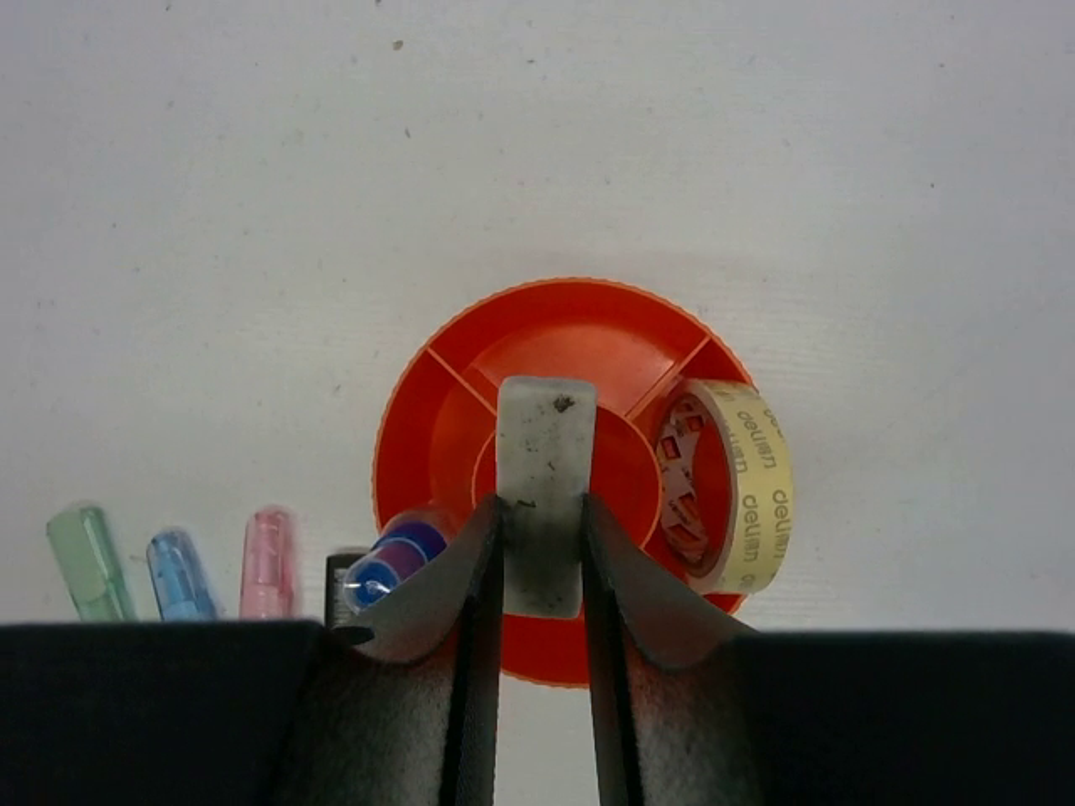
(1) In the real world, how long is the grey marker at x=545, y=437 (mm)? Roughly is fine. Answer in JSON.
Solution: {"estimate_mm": 55}
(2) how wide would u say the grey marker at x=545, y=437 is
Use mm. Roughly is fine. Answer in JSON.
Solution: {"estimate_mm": 18}
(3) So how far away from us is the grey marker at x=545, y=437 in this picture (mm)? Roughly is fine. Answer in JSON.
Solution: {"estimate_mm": 141}
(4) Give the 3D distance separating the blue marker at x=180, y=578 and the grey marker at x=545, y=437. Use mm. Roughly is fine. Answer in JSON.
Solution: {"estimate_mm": 288}
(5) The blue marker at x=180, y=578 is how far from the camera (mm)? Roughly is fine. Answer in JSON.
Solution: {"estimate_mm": 340}
